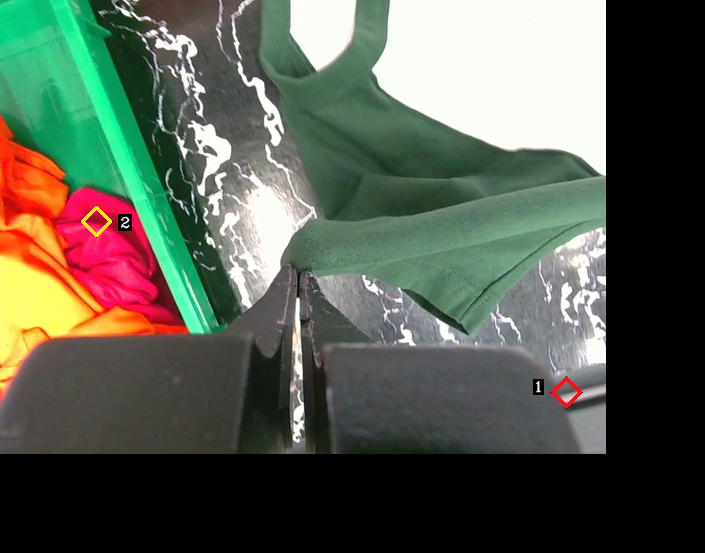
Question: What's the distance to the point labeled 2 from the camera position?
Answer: ~29.1 cm

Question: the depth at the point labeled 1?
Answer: ~3.1 cm

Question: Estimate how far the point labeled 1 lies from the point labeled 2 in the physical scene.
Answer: ~32.1 cm

